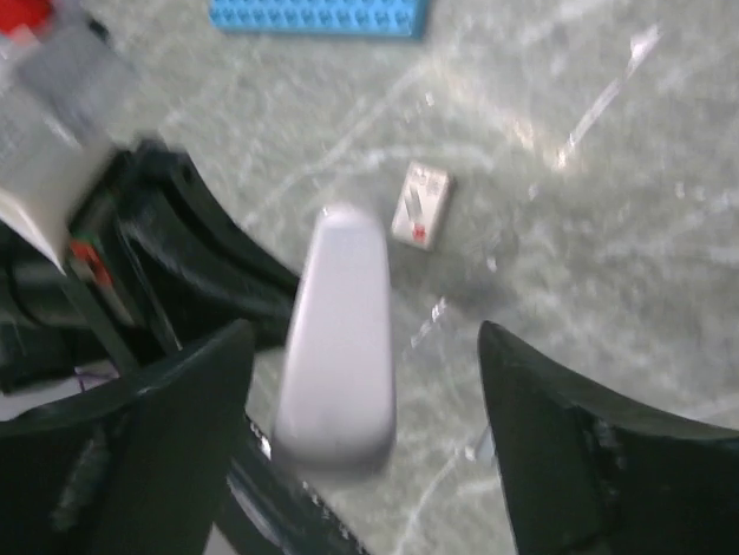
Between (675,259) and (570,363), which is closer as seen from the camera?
(675,259)

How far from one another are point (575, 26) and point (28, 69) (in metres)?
0.29

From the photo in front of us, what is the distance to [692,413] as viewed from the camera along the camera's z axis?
278 millimetres

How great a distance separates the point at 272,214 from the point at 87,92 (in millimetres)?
276

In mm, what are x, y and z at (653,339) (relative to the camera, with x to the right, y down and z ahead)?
(177, 39, 284)

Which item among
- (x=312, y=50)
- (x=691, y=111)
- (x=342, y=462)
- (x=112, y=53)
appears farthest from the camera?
(x=312, y=50)

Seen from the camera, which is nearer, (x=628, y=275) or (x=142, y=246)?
(x=142, y=246)

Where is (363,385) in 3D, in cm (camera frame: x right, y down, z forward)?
(-0.2, 2.6, 11.0)

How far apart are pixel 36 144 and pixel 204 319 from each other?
0.11 meters

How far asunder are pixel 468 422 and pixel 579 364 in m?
0.09

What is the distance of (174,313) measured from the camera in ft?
0.68

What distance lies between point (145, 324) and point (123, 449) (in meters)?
0.13

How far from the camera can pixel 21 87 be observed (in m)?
0.12

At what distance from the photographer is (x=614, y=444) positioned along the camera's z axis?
0.199ft

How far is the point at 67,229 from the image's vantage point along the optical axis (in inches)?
6.51

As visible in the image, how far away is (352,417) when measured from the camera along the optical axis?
0.339 feet

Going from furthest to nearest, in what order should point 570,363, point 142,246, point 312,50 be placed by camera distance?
point 312,50 > point 570,363 > point 142,246

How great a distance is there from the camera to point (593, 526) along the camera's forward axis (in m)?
0.07

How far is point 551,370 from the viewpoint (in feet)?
0.33

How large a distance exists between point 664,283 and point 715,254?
32mm

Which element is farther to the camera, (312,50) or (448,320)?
(312,50)

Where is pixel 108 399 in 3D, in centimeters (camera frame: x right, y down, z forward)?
(-4.7, 2.2, 8.4)

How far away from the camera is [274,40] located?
0.39m
